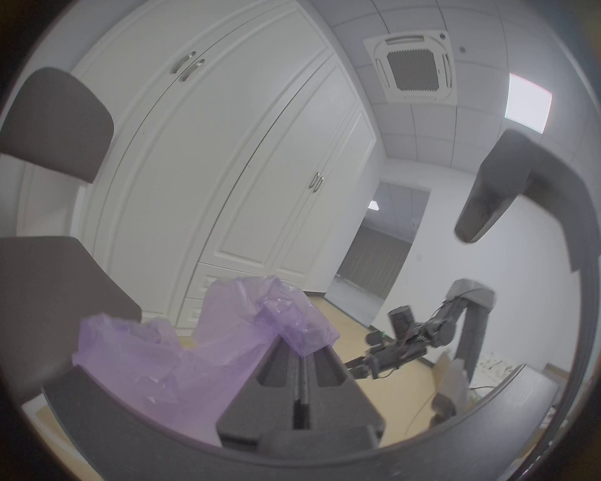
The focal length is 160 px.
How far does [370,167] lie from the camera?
2366 mm

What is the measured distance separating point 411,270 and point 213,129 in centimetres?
257.6

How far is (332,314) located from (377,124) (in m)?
2.968

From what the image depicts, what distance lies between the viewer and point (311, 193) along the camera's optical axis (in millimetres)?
905

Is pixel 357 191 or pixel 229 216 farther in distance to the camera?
pixel 357 191

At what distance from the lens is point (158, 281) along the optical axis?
1.641 ft

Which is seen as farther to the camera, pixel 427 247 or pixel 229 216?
pixel 427 247

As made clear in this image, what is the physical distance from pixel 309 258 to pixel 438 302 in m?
1.983

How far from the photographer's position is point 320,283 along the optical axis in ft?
8.413

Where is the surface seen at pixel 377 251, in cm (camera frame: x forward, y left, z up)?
(509.0, -257.7, -33.7)

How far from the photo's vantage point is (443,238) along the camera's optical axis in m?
1.812

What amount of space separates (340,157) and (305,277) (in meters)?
0.870

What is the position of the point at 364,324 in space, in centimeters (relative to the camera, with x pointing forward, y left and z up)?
(225.0, -99.3, -130.0)

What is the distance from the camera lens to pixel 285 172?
2.407ft

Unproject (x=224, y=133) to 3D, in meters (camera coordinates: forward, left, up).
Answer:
(0.486, 0.274, 0.389)

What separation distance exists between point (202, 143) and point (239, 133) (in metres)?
0.143

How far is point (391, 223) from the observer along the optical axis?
5.233m

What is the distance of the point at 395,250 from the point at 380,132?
4119 millimetres

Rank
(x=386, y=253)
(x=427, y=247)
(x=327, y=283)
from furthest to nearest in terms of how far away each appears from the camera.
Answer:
(x=386, y=253) → (x=327, y=283) → (x=427, y=247)

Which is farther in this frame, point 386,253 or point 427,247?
point 386,253

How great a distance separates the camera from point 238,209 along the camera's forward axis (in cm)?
64.6

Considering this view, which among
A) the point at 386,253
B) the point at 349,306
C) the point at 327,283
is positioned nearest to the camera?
the point at 327,283

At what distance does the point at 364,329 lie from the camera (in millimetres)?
2098
